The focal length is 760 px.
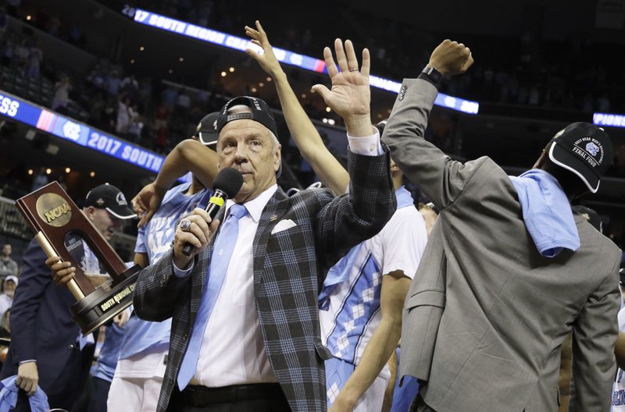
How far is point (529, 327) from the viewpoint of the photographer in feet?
7.86

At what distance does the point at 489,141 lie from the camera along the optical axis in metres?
29.1

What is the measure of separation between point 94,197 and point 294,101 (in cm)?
221

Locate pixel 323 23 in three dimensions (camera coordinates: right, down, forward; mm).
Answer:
(394, -6852, 28531)

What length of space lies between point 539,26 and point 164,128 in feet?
51.2

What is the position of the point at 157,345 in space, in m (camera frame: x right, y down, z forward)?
(-0.71, 0.64, 3.50)

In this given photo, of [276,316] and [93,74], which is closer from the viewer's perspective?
[276,316]

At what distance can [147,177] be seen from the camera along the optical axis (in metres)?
23.0

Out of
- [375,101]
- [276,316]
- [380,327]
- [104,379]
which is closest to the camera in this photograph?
[276,316]

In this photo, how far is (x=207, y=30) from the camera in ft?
79.3

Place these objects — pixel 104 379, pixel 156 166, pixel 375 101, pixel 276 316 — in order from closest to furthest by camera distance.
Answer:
pixel 276 316, pixel 104 379, pixel 156 166, pixel 375 101

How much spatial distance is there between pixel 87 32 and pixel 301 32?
780cm

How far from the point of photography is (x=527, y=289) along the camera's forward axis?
2404mm

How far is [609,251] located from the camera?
254 cm

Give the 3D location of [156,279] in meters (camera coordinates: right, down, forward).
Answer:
(-0.49, 0.23, 2.40)

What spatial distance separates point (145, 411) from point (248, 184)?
1.44 meters

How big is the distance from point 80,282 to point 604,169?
228 centimetres

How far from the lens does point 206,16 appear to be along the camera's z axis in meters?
24.8

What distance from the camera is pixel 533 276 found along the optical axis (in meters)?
2.41

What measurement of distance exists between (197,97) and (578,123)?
23438 millimetres

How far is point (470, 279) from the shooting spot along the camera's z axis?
7.89 ft

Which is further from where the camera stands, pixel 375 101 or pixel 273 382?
pixel 375 101

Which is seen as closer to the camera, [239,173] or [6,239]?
[239,173]
